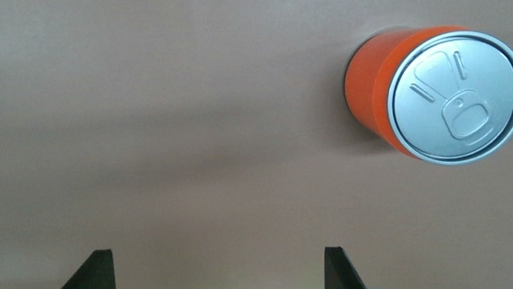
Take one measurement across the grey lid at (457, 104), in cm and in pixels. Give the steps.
Actual size ≈ 16.4 cm
Endpoints: (457, 31), (457, 163)
Apparent size = 163 - 31 = 132 px
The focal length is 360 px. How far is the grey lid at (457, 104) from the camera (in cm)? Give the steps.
Distance from the camera = focal length · actual size / apparent size = 360 · 16.4 / 132 = 44.7 cm
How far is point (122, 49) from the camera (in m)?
0.644
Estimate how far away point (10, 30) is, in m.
0.647
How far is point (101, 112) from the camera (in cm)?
67.1
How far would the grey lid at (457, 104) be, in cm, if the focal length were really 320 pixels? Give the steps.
Distance from the camera = focal length · actual size / apparent size = 320 · 16.4 / 132 = 39.8 cm
